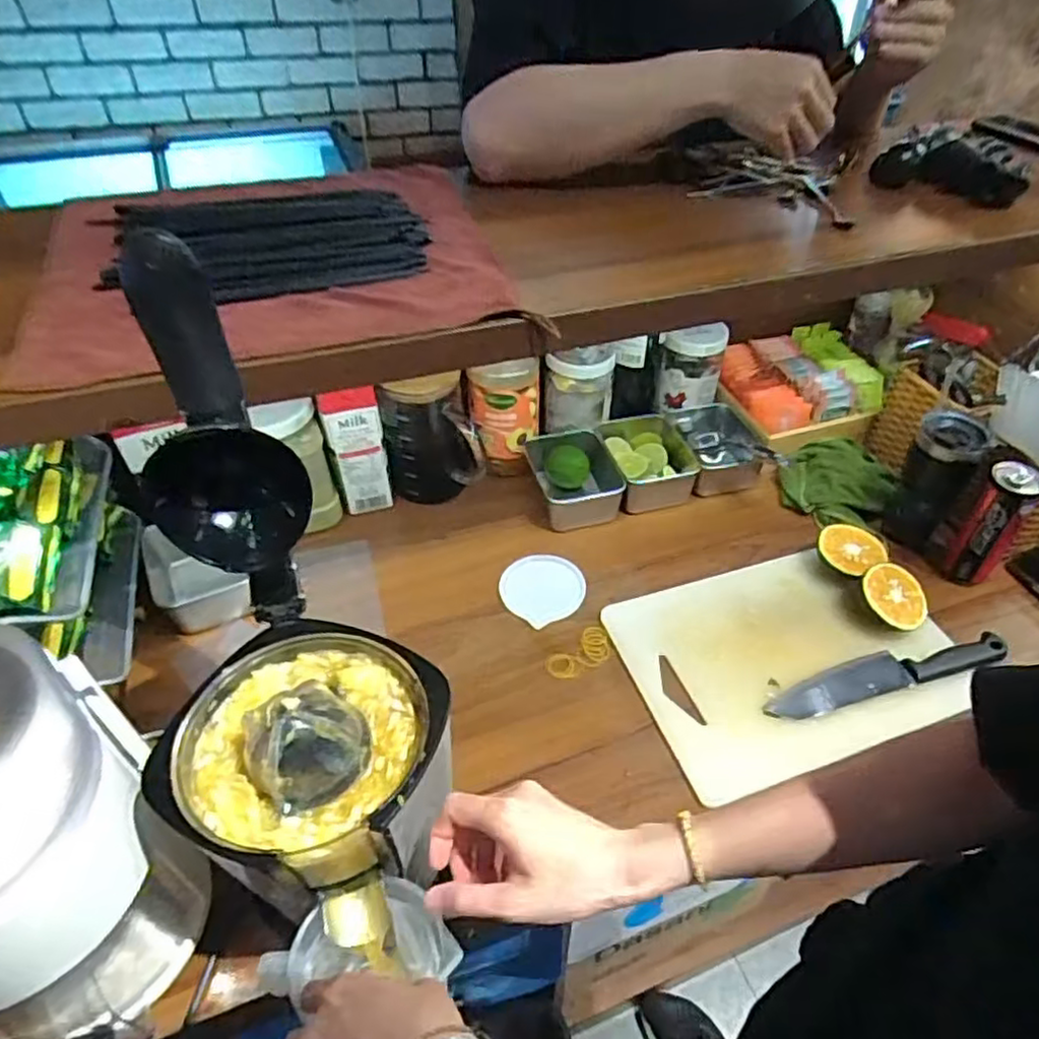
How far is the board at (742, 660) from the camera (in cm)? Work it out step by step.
Edge pixels: (658, 731), (937, 626)
Real span ≈ 32.2 cm
Apparent span = √((937 - 658)² + (731 - 626)²) = 298 px
Focal length ≈ 690 px
Depth = focal length × real span / apparent span = 690 × 32.2 / 298 = 74.6 cm
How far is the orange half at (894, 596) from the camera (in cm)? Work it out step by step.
Edge pixels: (894, 562), (894, 629)
Real span ≈ 7.5 cm
Apparent span = 629 - 562 = 67 px
Depth = focal length × real span / apparent span = 690 × 7.5 / 67 = 77.2 cm
